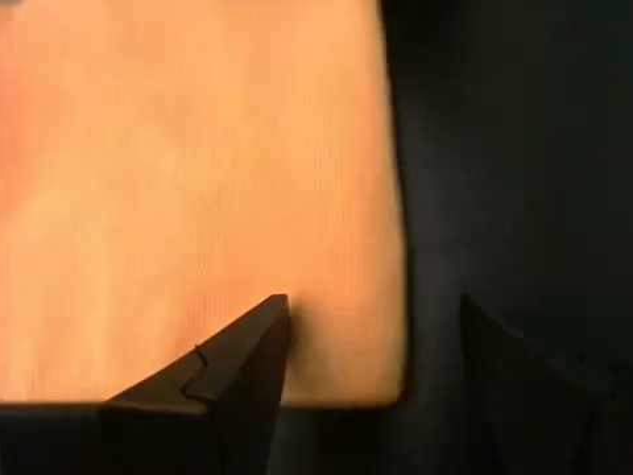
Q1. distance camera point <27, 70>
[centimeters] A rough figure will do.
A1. Close to 16cm.

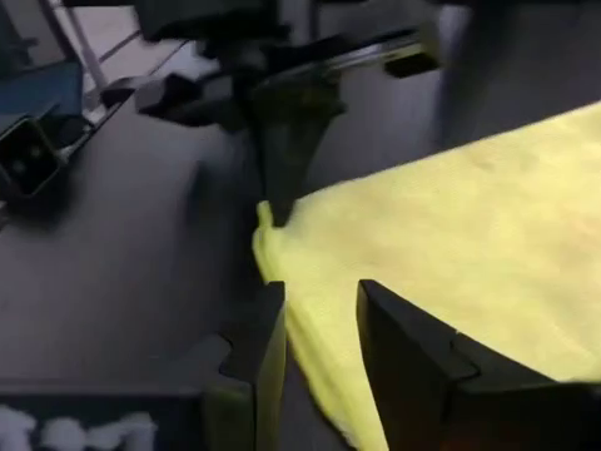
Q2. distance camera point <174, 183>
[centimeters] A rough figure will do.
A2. Close to 28cm.

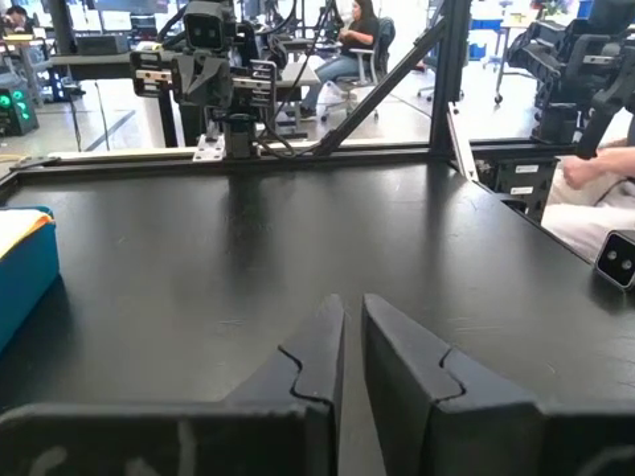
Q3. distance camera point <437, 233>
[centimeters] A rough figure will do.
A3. Close to 53cm.

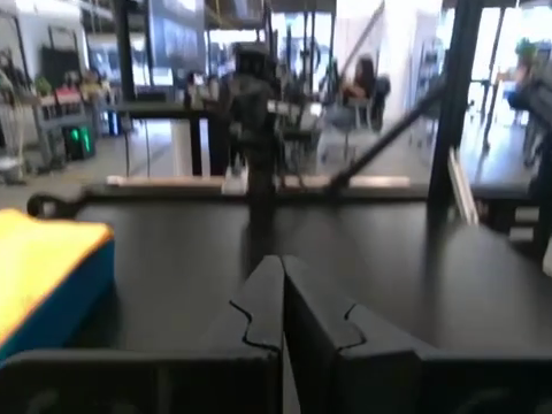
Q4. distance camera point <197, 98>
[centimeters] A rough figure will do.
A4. Close to 56cm.

